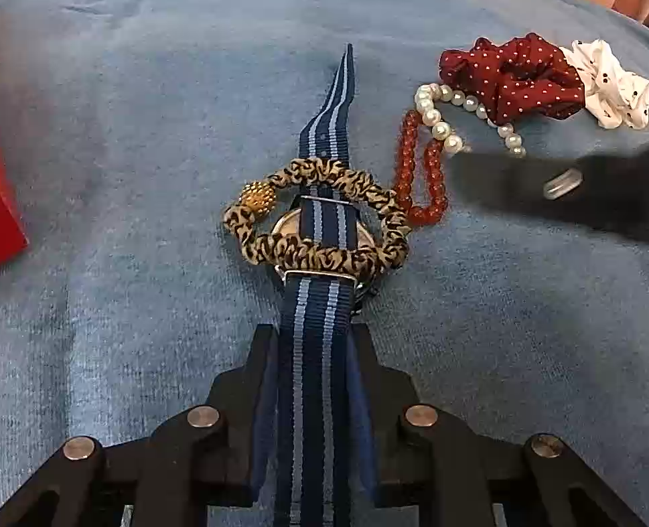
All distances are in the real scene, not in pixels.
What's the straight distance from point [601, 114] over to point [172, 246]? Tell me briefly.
Best guess: 313 millimeters.
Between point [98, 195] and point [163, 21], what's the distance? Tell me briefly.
About 133 millimeters.
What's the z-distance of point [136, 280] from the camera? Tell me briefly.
Its depth is about 125 millimeters.
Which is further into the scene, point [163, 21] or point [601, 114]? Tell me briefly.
That would be point [601, 114].
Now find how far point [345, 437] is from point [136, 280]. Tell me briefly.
The distance is about 81 millimeters.
